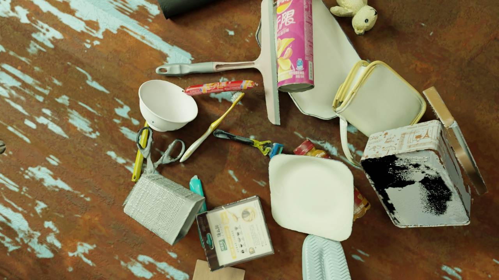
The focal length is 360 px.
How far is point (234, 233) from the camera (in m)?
0.666
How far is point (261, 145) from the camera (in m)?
0.712
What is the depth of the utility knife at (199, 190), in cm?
71.8
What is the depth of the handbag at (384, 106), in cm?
67.8
